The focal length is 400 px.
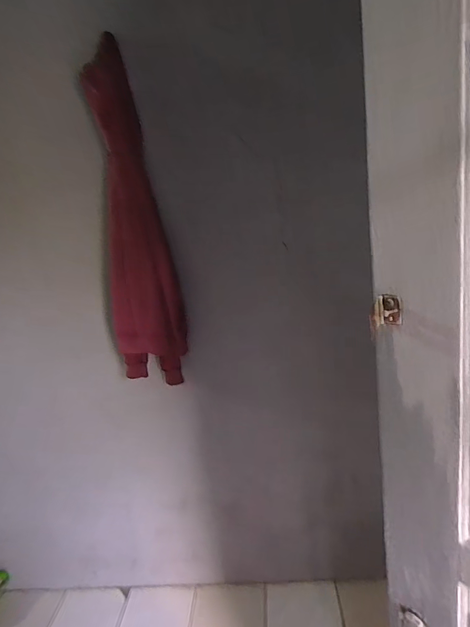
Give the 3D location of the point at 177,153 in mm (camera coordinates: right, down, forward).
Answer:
(-195, -546, 1360)

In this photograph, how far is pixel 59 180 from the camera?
1441mm

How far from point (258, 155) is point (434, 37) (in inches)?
45.77

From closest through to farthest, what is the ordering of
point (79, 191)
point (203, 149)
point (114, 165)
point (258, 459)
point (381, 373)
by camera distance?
point (381, 373) < point (114, 165) < point (203, 149) < point (79, 191) < point (258, 459)

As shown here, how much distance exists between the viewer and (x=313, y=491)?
1.762m

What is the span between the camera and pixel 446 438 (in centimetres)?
44.1

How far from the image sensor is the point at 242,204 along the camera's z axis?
149.3cm

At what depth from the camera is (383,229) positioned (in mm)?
436

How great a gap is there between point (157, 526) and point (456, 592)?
165.8 cm

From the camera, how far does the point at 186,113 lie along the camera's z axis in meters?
1.355

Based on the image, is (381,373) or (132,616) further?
(132,616)

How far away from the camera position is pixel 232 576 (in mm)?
1859

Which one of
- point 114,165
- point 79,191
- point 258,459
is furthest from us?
point 258,459

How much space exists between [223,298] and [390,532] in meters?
1.107

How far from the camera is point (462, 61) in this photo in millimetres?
340

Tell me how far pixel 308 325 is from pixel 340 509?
2.649 feet

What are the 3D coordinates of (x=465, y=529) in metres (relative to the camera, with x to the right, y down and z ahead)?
(0.262, 0.245, 0.453)

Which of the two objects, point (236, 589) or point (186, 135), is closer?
point (186, 135)

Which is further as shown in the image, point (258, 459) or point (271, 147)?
point (258, 459)

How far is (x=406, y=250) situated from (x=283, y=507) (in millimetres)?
1684

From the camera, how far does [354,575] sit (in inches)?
67.85

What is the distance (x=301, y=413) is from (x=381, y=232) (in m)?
1.403

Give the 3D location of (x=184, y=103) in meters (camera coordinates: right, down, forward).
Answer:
(-0.170, -0.710, 1.351)
